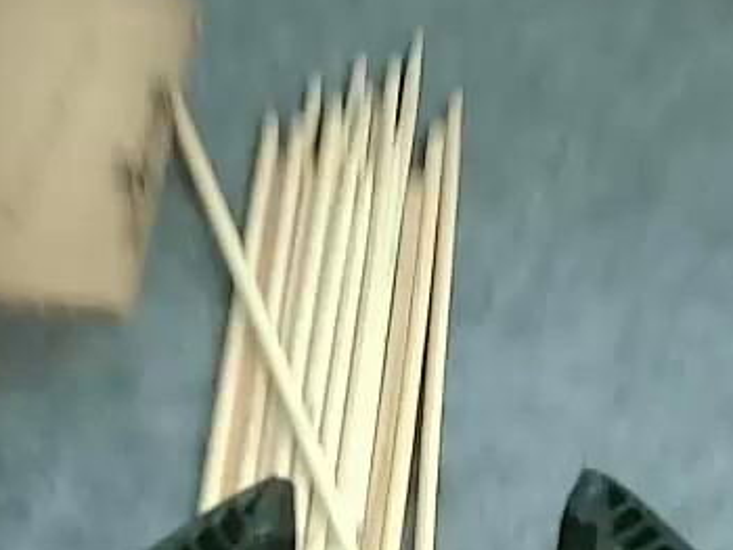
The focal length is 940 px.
Operator: How far does the spot at (690, 101) lie from the point of view of this shot?
Robot: 34.4 cm
Operator: Between the spot at (250, 467) and the spot at (556, 300), how far is it?
Robot: 11.3 cm
Operator: Is the spot at (160, 367) out past 10 cm from the camera? Return a boolean.
Robot: true
Operator: In this picture, how far from the camera is the spot at (248, 203)?
Robot: 29.9 cm
